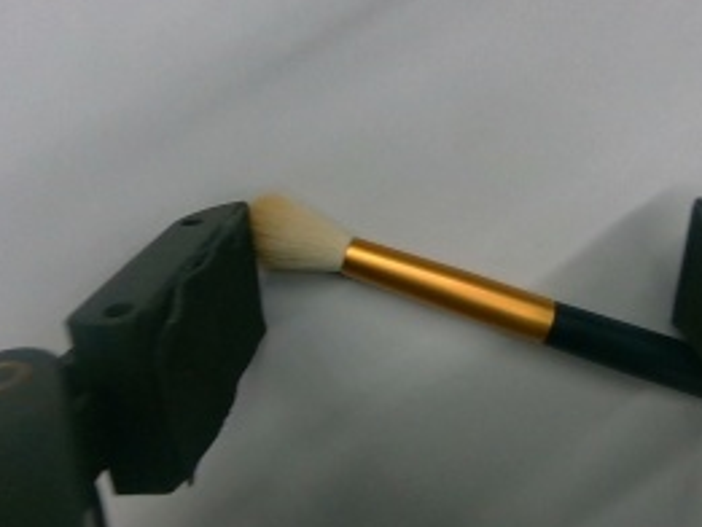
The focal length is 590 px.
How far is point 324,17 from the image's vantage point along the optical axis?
10.6 centimetres

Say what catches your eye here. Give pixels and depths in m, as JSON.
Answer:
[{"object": "makeup brush", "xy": [453, 291], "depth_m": 0.097}]

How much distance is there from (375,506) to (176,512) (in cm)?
3.3

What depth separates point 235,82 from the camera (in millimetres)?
107

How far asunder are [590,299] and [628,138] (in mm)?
30

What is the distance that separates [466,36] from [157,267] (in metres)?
0.07

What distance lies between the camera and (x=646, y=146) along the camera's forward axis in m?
0.10

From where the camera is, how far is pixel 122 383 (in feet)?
0.22

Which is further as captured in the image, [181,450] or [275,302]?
[275,302]

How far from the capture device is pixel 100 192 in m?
0.11

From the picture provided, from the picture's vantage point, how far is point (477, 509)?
0.314ft

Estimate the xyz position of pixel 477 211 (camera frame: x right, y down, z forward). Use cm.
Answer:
(2.2, -0.9, 10.0)

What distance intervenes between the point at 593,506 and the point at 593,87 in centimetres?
7.3

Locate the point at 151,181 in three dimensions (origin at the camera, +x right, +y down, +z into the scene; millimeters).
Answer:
(-34, -14, 107)

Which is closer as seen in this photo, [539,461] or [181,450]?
[181,450]

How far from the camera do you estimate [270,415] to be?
0.10 m

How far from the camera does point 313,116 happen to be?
10.5 cm
